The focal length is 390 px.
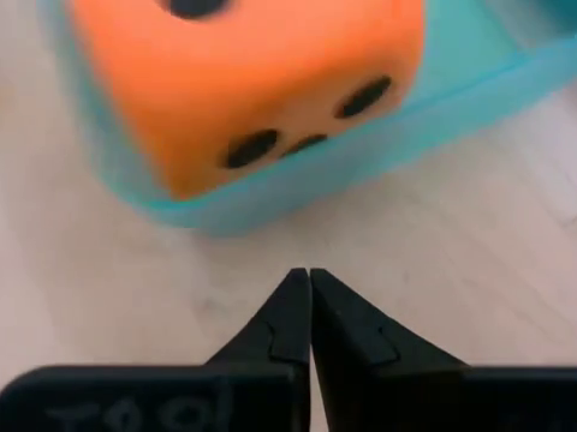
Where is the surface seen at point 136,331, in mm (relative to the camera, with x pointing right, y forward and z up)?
(-62, 159, -47)

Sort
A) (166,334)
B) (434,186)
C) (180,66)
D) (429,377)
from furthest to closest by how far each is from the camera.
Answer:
(434,186), (166,334), (180,66), (429,377)

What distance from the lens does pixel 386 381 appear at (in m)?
0.06

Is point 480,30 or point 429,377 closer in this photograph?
point 429,377

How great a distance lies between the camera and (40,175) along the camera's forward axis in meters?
0.17

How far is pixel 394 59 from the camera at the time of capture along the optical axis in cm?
11.9

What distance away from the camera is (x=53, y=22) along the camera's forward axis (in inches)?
7.82

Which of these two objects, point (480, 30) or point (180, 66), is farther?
point (480, 30)

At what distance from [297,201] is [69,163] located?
10.5 centimetres

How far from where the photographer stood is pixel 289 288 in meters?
0.09

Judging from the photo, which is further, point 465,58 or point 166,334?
point 465,58

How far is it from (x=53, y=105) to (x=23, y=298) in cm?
9.1

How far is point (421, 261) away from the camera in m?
0.17

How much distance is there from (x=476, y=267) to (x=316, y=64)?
116 millimetres

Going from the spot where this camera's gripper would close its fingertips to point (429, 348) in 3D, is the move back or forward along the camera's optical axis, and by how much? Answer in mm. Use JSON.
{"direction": "back", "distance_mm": 43}

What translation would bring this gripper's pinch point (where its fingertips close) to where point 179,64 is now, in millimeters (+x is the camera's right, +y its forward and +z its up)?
(-32, -9, 59)

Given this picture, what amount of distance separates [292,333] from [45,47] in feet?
0.66

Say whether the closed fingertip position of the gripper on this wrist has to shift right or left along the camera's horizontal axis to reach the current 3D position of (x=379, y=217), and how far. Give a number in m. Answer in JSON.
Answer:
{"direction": "right", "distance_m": 0.034}

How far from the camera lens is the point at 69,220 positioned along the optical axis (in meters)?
0.17

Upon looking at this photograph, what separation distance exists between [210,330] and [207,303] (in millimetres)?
11

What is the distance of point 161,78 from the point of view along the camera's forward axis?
10.0cm

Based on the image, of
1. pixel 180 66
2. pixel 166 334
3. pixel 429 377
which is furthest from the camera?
pixel 166 334

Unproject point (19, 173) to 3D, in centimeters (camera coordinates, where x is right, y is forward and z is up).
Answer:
(-12.2, 17.5, 1.9)

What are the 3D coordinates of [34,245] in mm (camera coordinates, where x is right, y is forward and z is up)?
(-109, 166, -13)

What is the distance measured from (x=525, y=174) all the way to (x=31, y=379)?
7.90 inches

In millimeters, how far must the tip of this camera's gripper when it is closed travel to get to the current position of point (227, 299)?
64

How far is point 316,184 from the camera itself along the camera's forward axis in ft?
0.58
